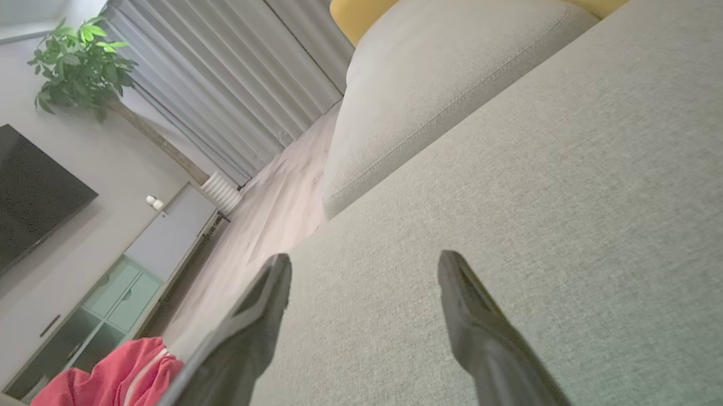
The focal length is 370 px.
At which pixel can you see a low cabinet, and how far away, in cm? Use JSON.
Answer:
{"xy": [130, 273], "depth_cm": 222.6}

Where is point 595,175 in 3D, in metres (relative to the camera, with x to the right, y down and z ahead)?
(0.137, -0.016, 0.215)

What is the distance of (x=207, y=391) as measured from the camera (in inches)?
2.54

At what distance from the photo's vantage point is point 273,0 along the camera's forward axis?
11.273 ft

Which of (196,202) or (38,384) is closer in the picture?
(38,384)

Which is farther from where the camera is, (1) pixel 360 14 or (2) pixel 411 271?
(1) pixel 360 14

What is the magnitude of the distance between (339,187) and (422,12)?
96.2 cm

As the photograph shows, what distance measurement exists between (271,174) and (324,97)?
97.3 cm

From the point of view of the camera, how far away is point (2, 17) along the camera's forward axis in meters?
2.892

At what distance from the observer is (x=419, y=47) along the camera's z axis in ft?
3.036

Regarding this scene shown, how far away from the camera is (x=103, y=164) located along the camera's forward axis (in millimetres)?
2987

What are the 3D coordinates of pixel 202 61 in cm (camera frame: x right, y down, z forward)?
(-155.5, -138.0, 367.9)

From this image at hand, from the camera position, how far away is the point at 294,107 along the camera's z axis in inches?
152.32

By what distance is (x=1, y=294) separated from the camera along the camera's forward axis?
192.7 centimetres

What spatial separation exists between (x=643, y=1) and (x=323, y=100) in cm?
364.7

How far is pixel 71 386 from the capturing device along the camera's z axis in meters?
0.417

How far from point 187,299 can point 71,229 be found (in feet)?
3.231

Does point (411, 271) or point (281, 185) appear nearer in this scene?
point (411, 271)

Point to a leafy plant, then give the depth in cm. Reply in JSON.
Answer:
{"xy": [80, 67], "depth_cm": 289.4}
